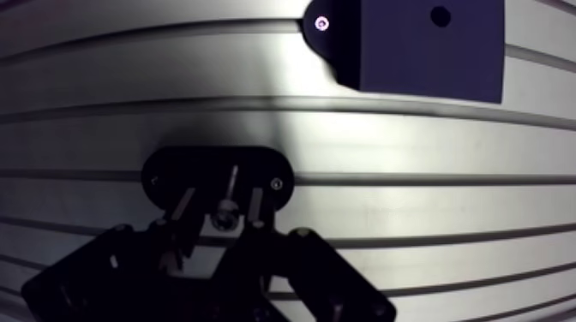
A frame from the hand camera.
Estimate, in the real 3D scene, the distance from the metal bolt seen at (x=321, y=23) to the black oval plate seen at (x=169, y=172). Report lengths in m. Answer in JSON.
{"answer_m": 0.135}
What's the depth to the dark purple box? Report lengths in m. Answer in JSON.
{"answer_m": 0.126}
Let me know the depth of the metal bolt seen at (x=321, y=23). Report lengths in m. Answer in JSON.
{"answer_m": 0.180}
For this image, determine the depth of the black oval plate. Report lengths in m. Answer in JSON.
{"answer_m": 0.209}
